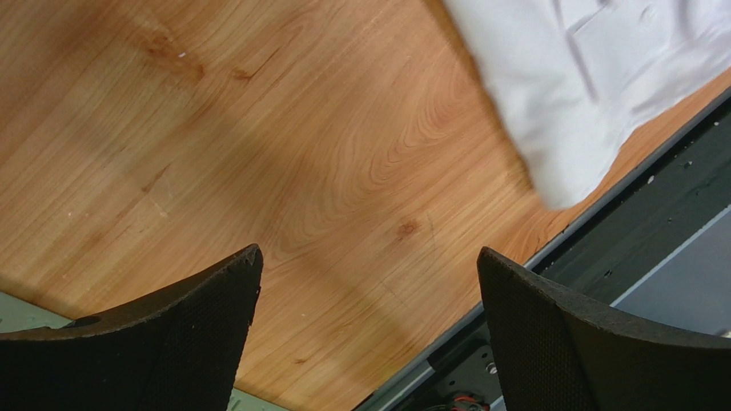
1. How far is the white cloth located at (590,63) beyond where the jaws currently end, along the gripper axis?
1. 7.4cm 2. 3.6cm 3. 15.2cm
3
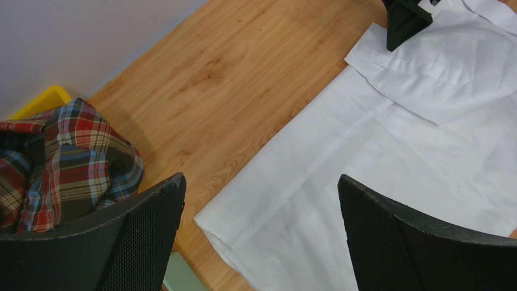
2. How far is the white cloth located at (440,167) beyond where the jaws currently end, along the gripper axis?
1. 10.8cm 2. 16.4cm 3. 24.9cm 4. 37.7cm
2
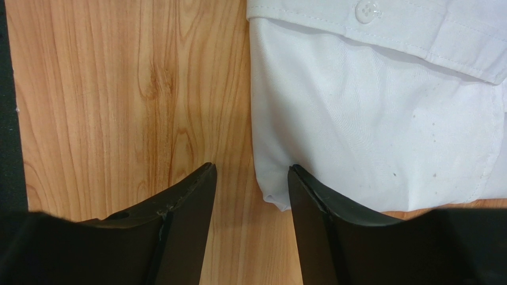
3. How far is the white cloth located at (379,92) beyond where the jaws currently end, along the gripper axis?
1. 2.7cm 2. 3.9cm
2
